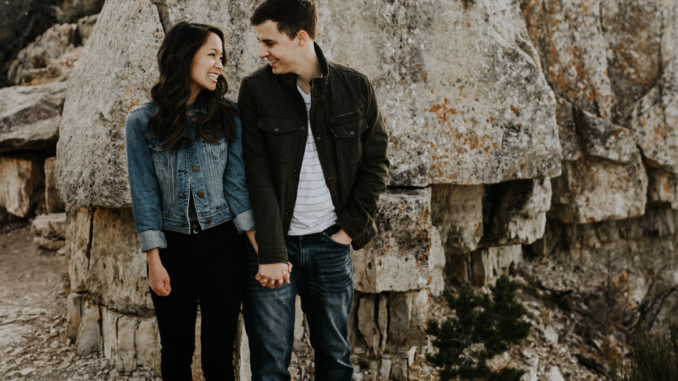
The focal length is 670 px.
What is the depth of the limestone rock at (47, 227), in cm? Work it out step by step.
Endpoints: (32, 226), (65, 226)
Actual size: about 36.6 cm
Size in pixels = 65 - 32 = 33 px
Distance = focal length * actual size / size in pixels = 670 * 36.6 / 33 = 743.1 cm
